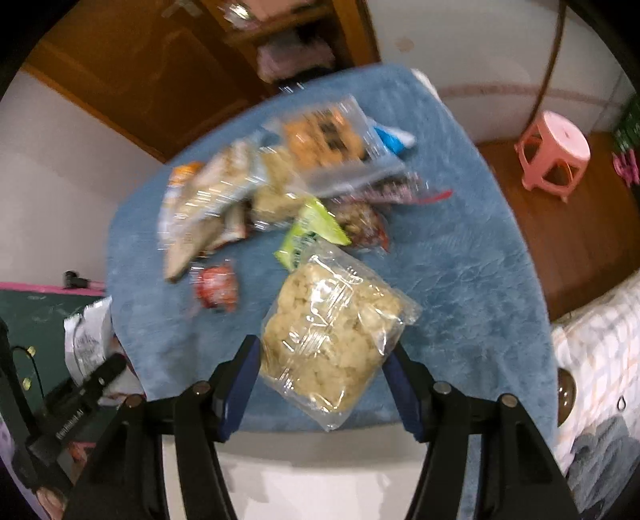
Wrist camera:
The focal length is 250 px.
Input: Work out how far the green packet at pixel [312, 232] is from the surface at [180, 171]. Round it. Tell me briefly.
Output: Straight line: 27 centimetres.
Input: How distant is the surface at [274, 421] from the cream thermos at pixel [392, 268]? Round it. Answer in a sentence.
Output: This photo doesn't show any cream thermos.
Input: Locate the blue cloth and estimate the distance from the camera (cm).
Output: [459, 260], 19 centimetres
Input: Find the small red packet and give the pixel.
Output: [216, 288]
